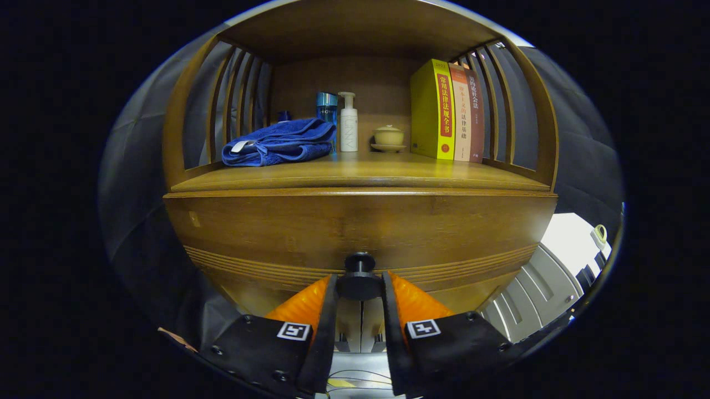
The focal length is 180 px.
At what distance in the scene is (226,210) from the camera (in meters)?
0.135

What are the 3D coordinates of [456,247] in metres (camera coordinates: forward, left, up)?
(0.153, -0.092, -0.045)

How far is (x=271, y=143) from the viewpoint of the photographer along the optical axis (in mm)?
221

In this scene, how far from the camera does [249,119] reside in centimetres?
32.9

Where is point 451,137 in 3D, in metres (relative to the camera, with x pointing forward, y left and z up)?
(0.298, -0.179, 0.156)

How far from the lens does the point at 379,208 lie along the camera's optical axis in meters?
0.136

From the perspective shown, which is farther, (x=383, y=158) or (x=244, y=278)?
(x=383, y=158)

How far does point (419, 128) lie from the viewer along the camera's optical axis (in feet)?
1.260

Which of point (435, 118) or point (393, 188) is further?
point (435, 118)

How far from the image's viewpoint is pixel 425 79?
293mm

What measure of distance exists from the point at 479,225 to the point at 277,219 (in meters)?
0.181

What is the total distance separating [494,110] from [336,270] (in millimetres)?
420

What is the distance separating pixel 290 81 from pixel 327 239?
547mm

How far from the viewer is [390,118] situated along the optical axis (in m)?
0.431

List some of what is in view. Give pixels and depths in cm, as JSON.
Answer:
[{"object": "round black knob", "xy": [359, 277], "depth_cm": 11.9}, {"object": "white pump bottle", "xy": [349, 124], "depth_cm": 39.5}, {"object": "folded blue towel", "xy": [279, 142], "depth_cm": 22.4}, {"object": "small lidded cup", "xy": [388, 136], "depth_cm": 37.1}, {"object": "countertop", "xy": [360, 174], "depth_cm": 14.8}]

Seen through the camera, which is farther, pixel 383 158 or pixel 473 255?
pixel 383 158

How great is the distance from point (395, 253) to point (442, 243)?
0.045 metres

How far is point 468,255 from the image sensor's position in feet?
0.519
